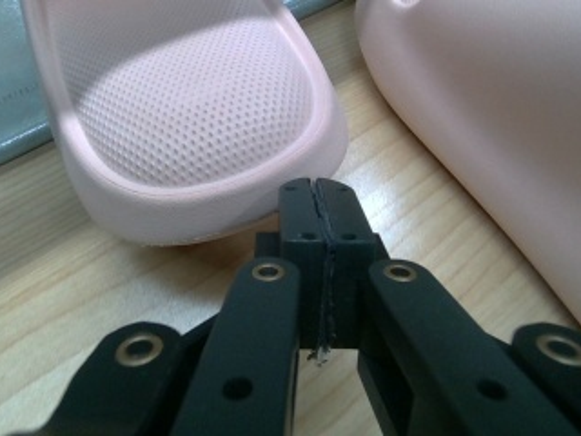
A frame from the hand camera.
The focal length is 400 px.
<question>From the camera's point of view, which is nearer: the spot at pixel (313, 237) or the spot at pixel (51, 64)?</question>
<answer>The spot at pixel (313, 237)</answer>
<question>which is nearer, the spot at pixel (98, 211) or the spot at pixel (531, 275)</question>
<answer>The spot at pixel (98, 211)</answer>
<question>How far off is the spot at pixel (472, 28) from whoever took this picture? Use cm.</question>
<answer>Approximately 12.4 cm</answer>
